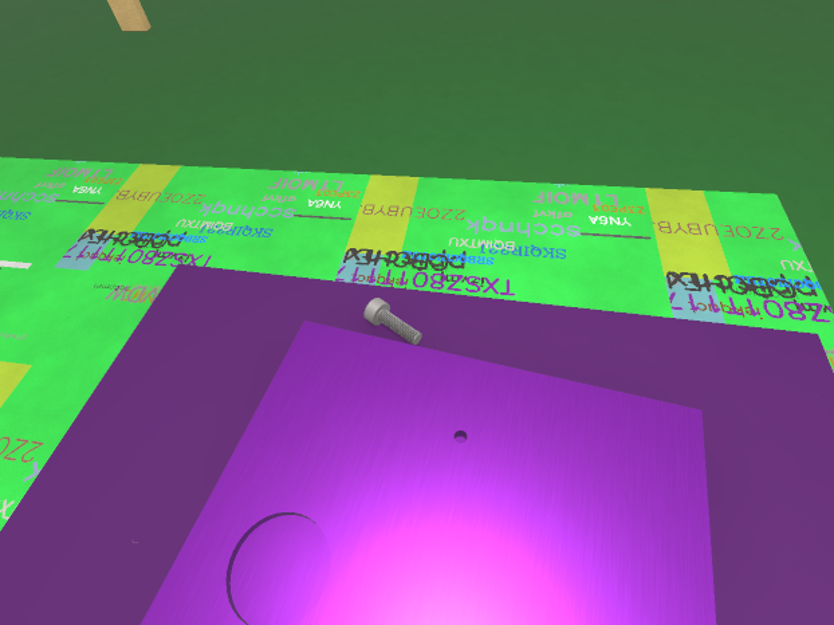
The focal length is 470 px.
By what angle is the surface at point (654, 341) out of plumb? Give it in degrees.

90 deg

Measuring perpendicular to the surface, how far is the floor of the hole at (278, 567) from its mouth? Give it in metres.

0.005 metres

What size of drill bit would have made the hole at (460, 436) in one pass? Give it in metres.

0.006 metres

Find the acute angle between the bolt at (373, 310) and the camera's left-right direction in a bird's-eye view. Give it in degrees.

40 deg

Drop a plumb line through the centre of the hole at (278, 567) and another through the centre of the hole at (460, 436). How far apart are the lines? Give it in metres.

0.091 metres

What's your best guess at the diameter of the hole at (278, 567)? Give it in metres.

0.041 metres

